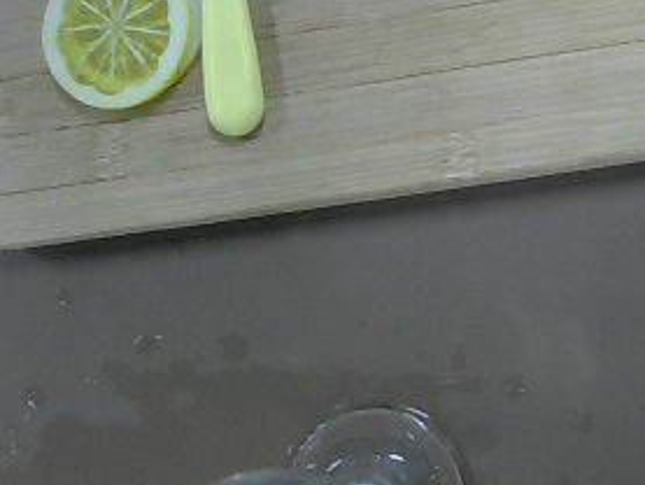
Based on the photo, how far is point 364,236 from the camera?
0.412 metres

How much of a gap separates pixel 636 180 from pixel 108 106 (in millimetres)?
199

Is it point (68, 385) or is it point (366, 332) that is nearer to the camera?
point (366, 332)

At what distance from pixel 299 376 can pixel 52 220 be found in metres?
0.112

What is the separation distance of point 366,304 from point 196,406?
78mm

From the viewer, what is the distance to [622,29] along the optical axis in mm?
374

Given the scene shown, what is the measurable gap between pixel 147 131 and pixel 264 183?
50 millimetres

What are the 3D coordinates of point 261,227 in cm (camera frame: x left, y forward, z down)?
(2.3, 42.2, -0.6)

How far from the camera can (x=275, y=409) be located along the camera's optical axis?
0.420 m

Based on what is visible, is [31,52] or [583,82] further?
[31,52]

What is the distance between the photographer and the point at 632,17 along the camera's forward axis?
0.373 meters

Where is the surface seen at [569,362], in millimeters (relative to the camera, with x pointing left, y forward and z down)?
(-91, 394, 44)

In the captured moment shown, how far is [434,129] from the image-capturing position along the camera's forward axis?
0.390 metres

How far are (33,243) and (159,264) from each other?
1.90 inches

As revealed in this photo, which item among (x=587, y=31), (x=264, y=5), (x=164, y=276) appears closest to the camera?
(x=587, y=31)

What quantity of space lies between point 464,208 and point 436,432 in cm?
8.5

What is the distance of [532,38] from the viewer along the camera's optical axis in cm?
38.1

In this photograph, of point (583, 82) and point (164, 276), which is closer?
point (583, 82)

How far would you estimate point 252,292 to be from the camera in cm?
42.2

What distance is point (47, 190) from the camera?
424 millimetres

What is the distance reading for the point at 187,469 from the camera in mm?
428

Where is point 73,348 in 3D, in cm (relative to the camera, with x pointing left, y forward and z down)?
(9.8, 44.0, 4.2)

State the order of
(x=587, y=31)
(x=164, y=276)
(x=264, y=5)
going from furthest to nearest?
(x=164, y=276) > (x=264, y=5) > (x=587, y=31)
